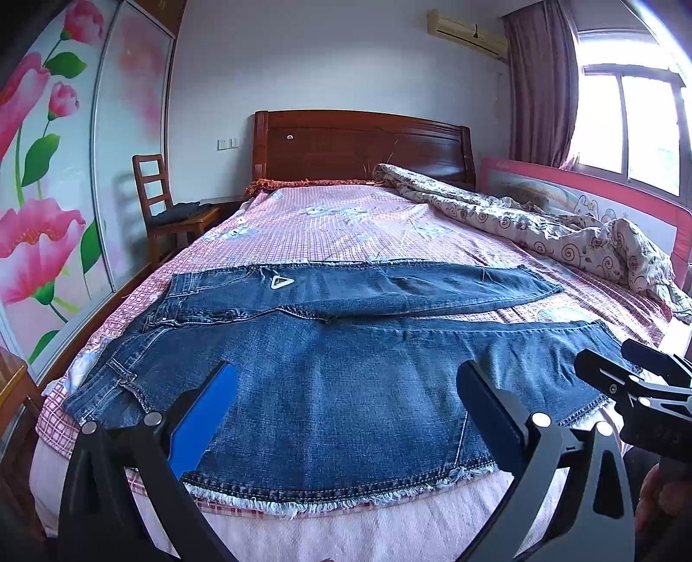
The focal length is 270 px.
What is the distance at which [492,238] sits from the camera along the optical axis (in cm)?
81.8

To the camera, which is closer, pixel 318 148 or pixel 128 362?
pixel 128 362

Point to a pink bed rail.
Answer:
(584, 199)

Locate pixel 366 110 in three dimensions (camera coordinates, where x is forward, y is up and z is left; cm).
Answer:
(183.5, 148.8, -17.6)

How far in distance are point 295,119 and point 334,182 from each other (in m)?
0.77

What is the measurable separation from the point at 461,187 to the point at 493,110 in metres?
1.03

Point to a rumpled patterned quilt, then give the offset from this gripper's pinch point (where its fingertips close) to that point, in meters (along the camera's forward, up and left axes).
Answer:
(541, 225), offset (0.587, 0.258, -0.676)

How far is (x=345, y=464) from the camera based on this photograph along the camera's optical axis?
0.15 metres

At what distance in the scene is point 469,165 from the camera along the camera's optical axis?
6.722 ft

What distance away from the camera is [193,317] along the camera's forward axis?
288 millimetres

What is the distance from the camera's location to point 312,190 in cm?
141.9

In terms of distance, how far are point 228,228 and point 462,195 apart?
3.737 ft

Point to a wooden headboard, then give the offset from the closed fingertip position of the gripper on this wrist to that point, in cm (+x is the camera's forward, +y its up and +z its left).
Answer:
(359, 147), offset (176.8, 116.7, -11.1)

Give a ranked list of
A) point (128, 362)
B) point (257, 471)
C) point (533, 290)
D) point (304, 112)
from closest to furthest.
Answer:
point (257, 471)
point (128, 362)
point (533, 290)
point (304, 112)

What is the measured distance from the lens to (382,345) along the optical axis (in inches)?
10.73

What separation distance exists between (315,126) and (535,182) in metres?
1.68

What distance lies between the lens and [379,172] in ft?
5.54

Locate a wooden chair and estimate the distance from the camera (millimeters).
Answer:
(169,203), 1476 millimeters

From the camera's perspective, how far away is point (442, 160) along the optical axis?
2.04 meters

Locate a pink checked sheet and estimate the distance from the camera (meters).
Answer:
(329,225), 0.867 meters

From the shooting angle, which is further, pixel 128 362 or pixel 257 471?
pixel 128 362

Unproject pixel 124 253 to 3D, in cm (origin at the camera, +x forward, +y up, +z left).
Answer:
(121.6, 22.5, 137.5)
